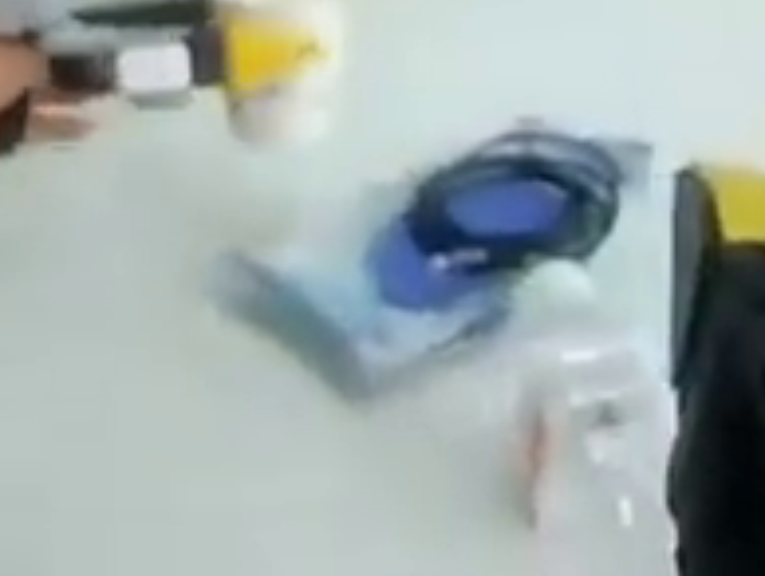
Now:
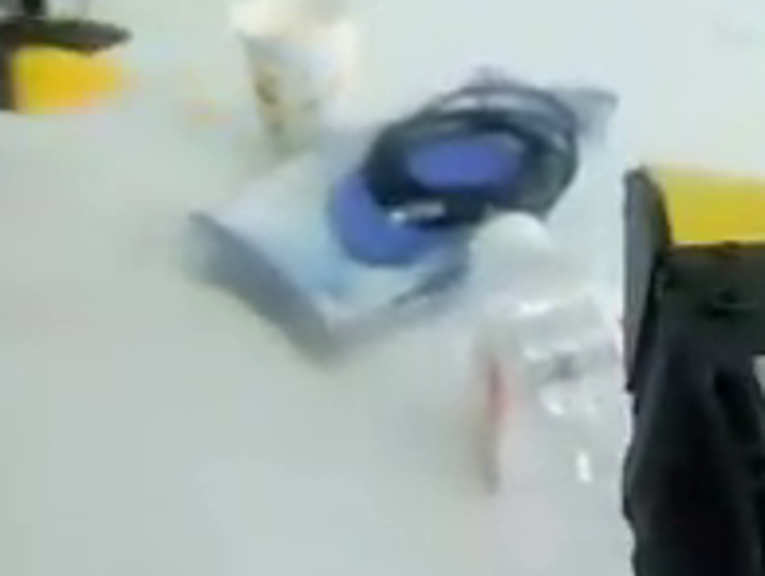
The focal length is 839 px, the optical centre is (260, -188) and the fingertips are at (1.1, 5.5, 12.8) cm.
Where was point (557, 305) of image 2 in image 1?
[601, 354]
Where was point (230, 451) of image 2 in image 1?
[265, 490]
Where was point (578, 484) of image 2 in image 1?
[620, 529]
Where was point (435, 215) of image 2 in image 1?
[477, 261]
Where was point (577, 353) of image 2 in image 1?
[620, 400]
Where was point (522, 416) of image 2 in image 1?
[564, 463]
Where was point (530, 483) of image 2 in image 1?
[571, 529]
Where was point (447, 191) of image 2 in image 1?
[489, 238]
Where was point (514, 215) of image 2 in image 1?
[557, 262]
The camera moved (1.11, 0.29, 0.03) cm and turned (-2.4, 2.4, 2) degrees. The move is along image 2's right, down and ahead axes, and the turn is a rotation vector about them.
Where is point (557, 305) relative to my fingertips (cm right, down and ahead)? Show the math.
In image 1: (601, 354)
Lens distortion: too large to triangulate
Depth ≈ 22.3 cm
Right of the camera ≈ 9.5 cm
Down from the camera ≈ 15.8 cm
Offset = (right, down, depth) - fingertips = (9.5, 15.8, 22.3) - (1.1, 5.5, 12.8) = (8.4, 10.3, 9.5) cm
Between the fingers? no
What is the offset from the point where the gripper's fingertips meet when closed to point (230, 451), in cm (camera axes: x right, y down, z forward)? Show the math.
In image 1: (265, 490)
Lens distortion: too large to triangulate
Depth ≈ 23.1 cm
Right of the camera ≈ -1.0 cm
Down from the camera ≈ 22.4 cm
Offset = (right, down, depth) - fingertips = (-1.0, 22.4, 23.1) - (1.1, 5.5, 12.8) = (-2.1, 16.9, 10.3) cm
Between the fingers? no
